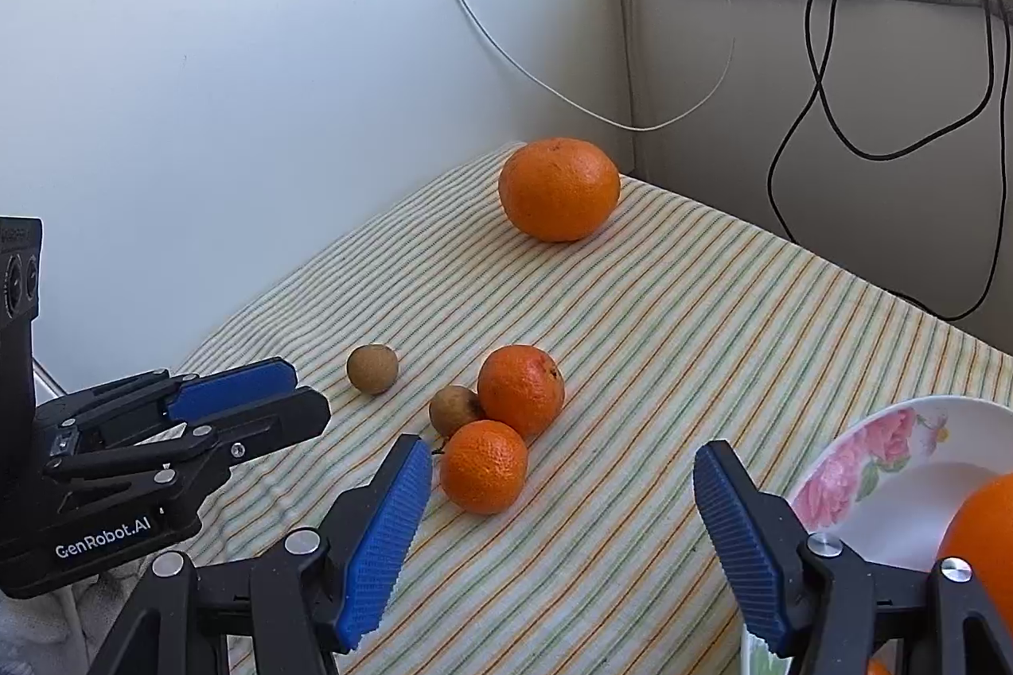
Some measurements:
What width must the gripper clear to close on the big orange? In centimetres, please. roughly 7.2 cm
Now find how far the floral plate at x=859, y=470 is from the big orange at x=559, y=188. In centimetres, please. roughly 20.3 cm
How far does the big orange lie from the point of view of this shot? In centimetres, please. roughly 26.3 cm
